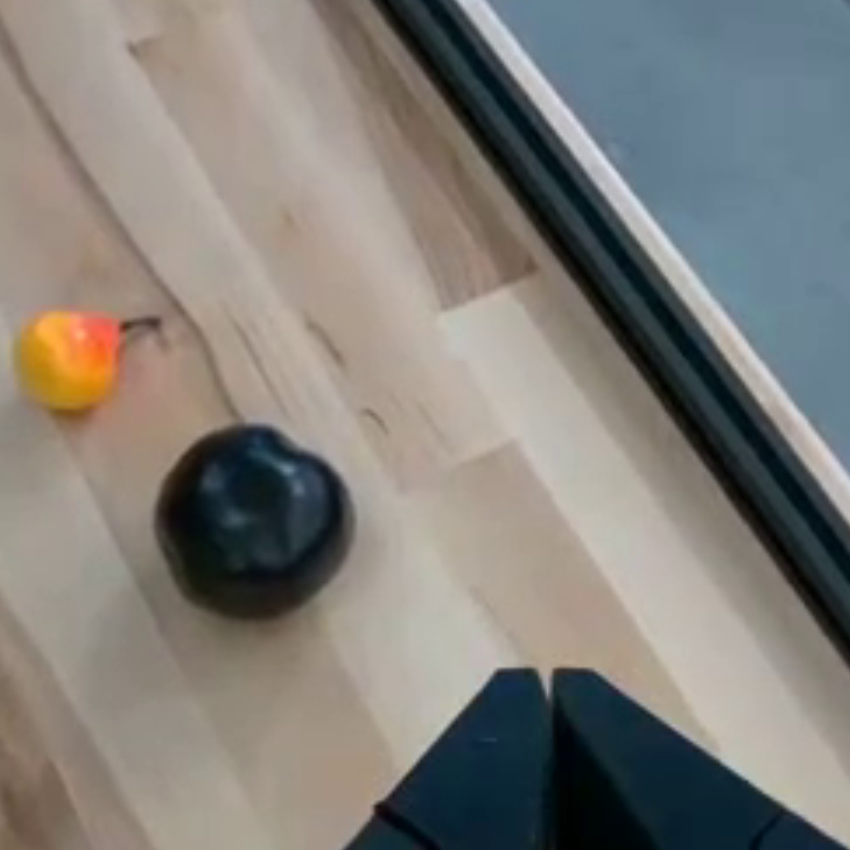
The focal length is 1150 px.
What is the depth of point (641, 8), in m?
1.65
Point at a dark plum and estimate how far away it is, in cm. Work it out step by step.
Pixel: (257, 515)
Opposite edges: (168, 473), (330, 576)
Size in the image = √((330 - 168)² + (576 - 473)²) = 192 px
Actual size ≈ 5.6 cm
Distance from the camera = focal length · actual size / size in the image = 1150 · 5.6 / 192 = 33.5 cm
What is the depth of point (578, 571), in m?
0.37
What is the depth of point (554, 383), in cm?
39.7
